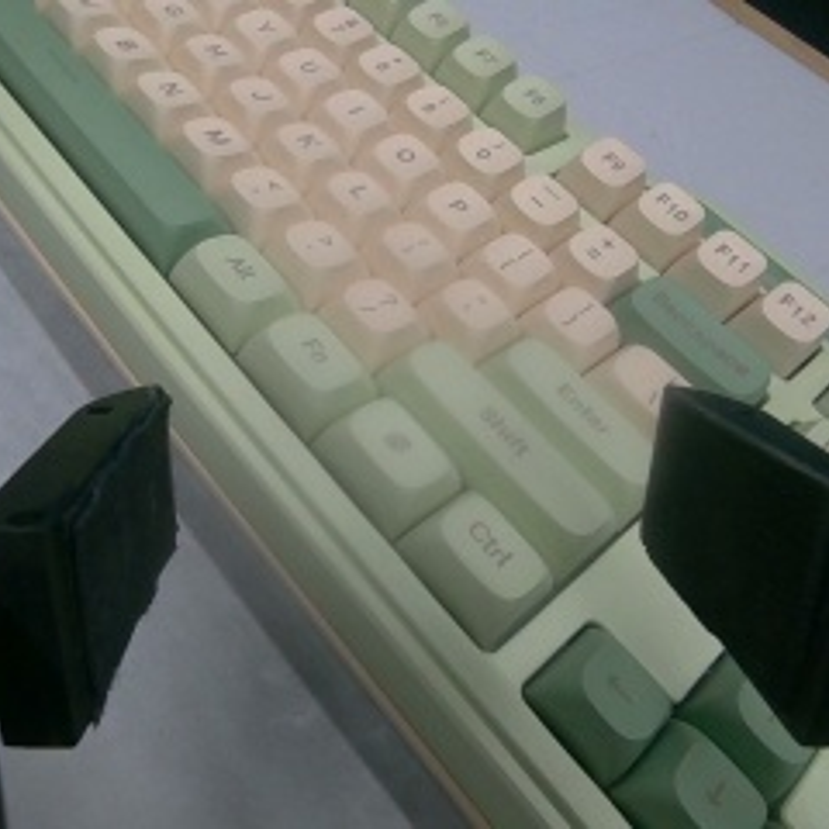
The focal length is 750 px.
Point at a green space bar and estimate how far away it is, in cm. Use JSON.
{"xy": [129, 174], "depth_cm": 15.5}
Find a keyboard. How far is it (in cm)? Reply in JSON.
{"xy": [409, 281], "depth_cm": 15.7}
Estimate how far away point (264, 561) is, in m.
0.14
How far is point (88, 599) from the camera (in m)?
0.07
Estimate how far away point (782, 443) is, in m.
0.08
